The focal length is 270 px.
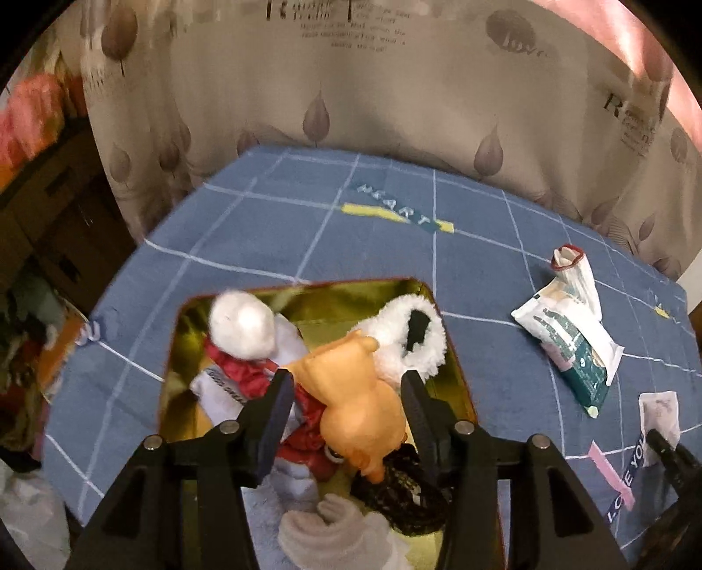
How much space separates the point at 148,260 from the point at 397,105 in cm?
38.9

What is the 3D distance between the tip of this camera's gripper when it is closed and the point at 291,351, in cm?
5.4

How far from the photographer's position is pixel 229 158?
0.44m

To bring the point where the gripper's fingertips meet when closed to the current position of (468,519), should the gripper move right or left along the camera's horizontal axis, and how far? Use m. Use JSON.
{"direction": "right", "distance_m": 0.027}

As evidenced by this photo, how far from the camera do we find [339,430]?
0.12 meters

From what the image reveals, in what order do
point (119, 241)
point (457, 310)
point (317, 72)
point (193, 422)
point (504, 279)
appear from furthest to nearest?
point (119, 241) → point (317, 72) → point (504, 279) → point (457, 310) → point (193, 422)

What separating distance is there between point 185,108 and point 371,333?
493 mm

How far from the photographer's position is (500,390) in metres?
0.18

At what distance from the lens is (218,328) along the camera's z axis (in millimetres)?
143

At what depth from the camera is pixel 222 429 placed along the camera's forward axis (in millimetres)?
72

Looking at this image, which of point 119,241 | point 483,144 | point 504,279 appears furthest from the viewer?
point 119,241

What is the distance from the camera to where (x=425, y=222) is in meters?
0.30

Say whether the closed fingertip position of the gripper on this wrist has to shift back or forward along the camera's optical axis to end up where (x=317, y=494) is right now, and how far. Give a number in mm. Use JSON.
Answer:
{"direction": "back", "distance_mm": 20}

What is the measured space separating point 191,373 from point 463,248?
289 millimetres

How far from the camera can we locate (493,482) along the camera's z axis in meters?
0.05

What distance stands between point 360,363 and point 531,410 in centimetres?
16.1

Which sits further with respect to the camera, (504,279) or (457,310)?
(504,279)

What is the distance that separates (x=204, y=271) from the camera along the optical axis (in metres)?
0.24

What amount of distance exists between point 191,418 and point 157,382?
5.4cm

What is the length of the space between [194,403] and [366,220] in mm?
252

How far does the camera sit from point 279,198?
0.32 metres

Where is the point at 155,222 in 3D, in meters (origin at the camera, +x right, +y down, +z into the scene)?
(-0.468, -0.198, 0.522)

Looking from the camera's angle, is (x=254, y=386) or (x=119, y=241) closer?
(x=254, y=386)

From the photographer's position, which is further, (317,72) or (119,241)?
(119,241)

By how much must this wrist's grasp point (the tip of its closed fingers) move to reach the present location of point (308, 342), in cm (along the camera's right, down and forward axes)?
(-2.8, -0.5, 7.0)

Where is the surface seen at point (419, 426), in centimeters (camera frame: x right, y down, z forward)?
(2.6, 4.4, 8.6)

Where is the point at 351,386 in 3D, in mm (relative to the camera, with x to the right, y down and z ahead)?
(3, 41, 127)
